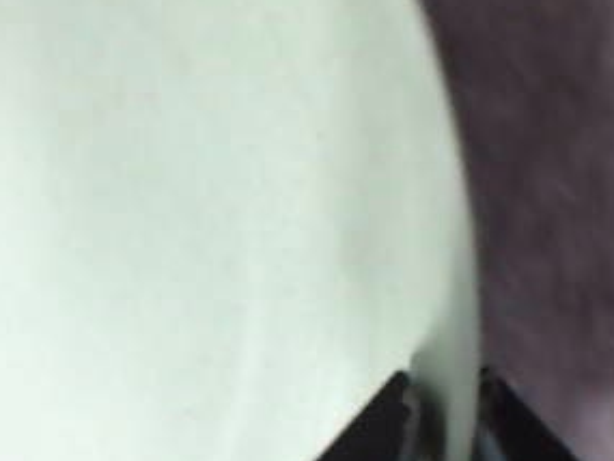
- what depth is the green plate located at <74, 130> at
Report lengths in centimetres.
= 16.5
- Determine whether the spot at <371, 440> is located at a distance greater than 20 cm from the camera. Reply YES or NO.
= NO
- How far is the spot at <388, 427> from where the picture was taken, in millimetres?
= 111
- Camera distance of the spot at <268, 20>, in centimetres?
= 14.7
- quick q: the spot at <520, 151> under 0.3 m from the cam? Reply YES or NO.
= YES
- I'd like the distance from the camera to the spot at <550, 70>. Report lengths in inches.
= 5.3
